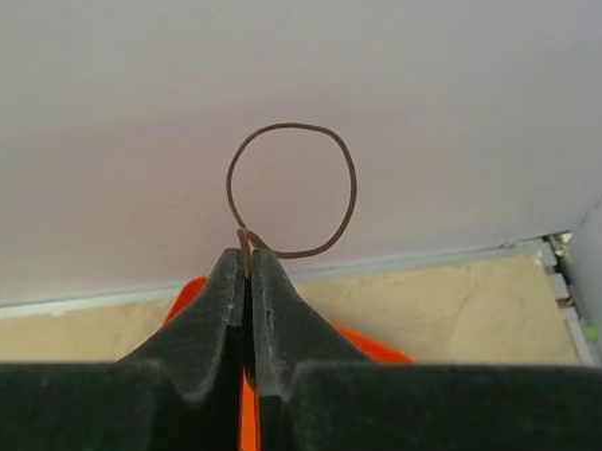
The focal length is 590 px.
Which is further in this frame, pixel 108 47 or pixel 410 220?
pixel 410 220

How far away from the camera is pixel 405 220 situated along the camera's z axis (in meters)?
0.452

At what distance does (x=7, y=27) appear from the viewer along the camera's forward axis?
0.778 feet

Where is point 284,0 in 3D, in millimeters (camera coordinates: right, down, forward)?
(-8, -98, 250)

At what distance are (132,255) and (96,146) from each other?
0.139 metres

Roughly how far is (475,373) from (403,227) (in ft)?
1.414

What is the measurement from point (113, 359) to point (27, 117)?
9.46 inches

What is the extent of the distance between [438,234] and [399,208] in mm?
64

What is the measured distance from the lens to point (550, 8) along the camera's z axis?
0.281 meters

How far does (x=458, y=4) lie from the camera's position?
27.0cm

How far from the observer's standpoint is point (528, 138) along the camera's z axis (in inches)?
14.89

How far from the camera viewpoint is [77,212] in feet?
1.222

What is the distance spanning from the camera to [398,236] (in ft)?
1.561

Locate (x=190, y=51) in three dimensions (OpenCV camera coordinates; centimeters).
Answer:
(-5.2, -8.2, 26.8)

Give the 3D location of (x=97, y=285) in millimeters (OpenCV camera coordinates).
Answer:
(-170, 50, 476)

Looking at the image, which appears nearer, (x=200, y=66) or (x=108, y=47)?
(x=108, y=47)

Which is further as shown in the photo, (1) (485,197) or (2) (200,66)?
(1) (485,197)

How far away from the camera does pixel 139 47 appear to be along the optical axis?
0.260m

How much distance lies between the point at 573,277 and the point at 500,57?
0.289 meters

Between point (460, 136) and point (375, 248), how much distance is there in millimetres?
150

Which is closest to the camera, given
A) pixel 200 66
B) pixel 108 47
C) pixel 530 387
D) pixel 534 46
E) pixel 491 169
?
pixel 530 387

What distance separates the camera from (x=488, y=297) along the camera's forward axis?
19.21 inches

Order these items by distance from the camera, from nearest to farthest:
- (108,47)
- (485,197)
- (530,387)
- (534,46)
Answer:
(530,387), (108,47), (534,46), (485,197)
